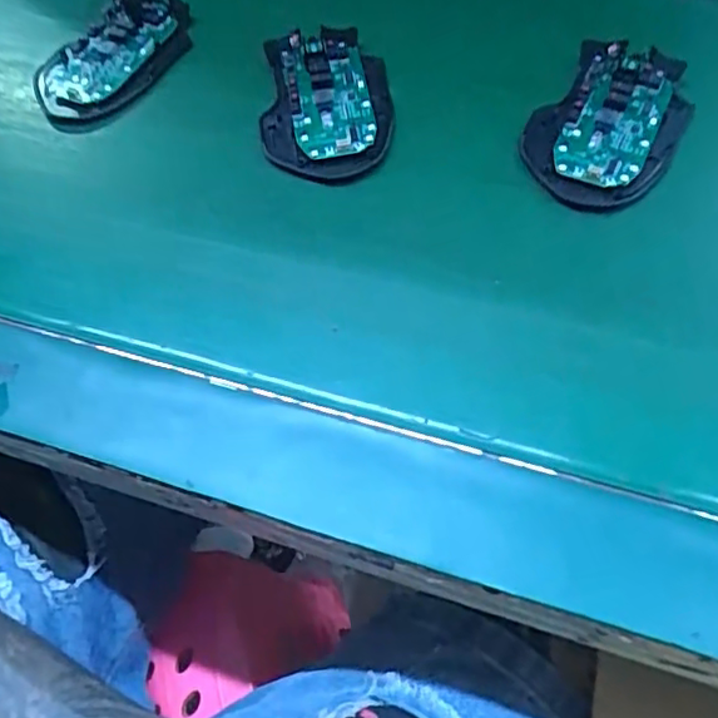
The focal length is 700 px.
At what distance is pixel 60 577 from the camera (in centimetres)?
41.8

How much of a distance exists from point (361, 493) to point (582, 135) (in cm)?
22.7

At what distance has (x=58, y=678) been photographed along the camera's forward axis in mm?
345

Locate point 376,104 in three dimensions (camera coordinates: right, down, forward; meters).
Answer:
(0.010, -0.147, 0.400)

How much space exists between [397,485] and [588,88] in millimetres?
249

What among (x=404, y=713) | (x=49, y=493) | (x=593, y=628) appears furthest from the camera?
(x=49, y=493)

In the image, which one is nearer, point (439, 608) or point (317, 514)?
point (317, 514)

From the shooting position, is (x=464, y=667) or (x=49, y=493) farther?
(x=49, y=493)

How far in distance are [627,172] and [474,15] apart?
0.509 feet

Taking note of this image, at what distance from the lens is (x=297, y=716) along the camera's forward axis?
0.39 meters

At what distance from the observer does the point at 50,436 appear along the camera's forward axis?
311 mm

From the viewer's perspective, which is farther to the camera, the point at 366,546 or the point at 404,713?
the point at 404,713

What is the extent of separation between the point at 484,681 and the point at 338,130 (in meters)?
0.30

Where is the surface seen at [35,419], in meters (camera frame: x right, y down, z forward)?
(-0.146, 0.027, 0.316)

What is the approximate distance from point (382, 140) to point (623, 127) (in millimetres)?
129

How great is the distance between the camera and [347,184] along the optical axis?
378 mm

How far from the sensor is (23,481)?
0.42 meters

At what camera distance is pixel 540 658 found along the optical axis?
1.247 ft

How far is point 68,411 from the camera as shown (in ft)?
1.04

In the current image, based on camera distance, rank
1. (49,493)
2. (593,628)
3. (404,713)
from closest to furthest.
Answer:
(593,628), (404,713), (49,493)

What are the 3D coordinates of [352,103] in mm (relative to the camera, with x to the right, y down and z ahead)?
(-4, -147, 399)

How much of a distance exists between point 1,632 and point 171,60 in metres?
0.34

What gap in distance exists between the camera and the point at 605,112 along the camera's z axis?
377mm
